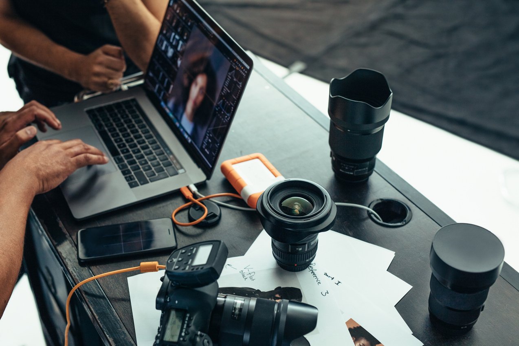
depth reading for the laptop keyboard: 132.9 centimeters.
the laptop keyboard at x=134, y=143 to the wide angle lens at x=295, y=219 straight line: 41.2 centimeters.
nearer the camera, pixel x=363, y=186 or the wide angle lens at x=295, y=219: The wide angle lens at x=295, y=219.
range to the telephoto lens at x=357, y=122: 116.8 centimeters.
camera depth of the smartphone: 115.8 centimeters.
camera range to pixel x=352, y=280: 109.7 centimeters.
